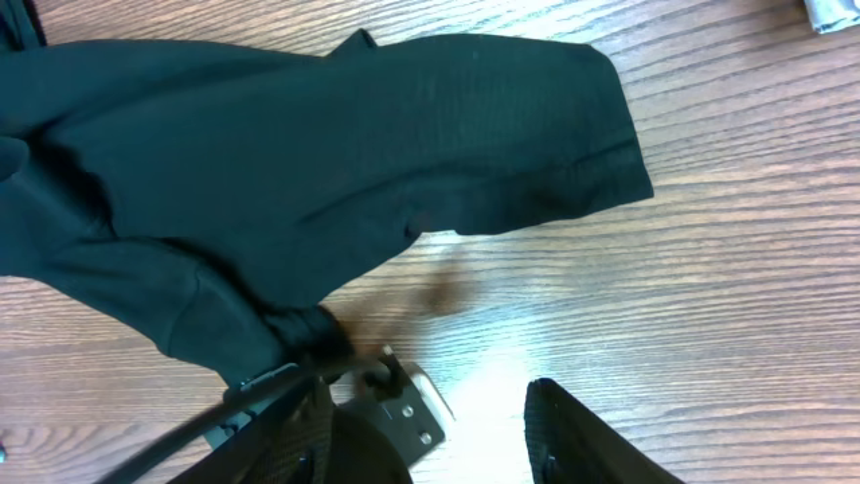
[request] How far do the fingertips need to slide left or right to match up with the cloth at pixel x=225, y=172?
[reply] Left by 5.9 in
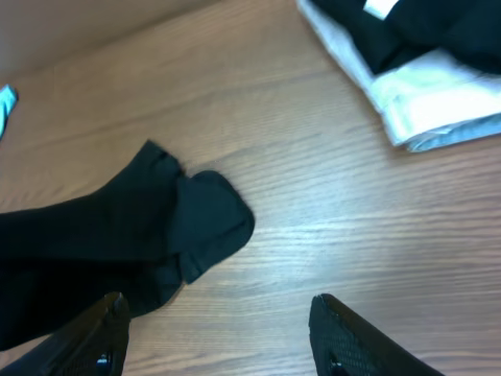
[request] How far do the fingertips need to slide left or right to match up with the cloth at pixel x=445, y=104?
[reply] Right by 8.8 in
